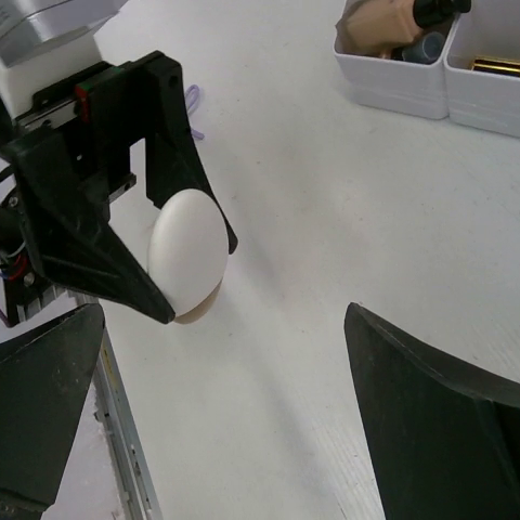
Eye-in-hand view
fingertips to the skin-tone dark-capped bottle near x=385, y=26 along approach axis:
257mm
fingertips to the sponge near x=185, y=252 along approach axis:
71mm
the skin-tone dark-capped bottle near x=385, y=26 lateral position vs fingertips:
right: 112mm
sideways alignment to the sponge near x=185, y=252:
left: 25mm
